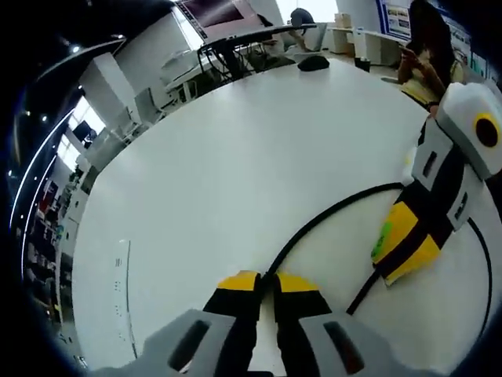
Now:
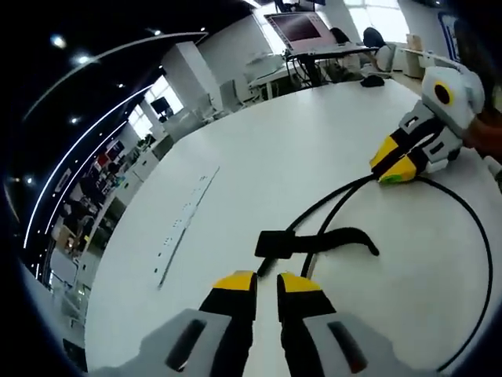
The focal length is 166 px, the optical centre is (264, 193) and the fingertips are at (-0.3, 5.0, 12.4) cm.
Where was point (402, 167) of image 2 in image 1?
[422, 254]
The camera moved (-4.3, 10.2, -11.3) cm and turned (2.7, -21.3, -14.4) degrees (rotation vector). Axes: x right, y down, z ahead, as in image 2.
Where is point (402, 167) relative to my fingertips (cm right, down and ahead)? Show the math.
Match in image 1: (422, 254)
Lens distortion: too large to triangulate
Depth by eye: about 13.6 cm
Right of the camera: about 15.6 cm
Down from the camera: about -2.9 cm
From the fingertips = (right, down, depth) - fingertips = (15.6, -2.9, 13.6) - (-0.3, 5.0, 12.4) = (15.9, -7.9, 1.2) cm
Would closing now pinch that exact spot? no
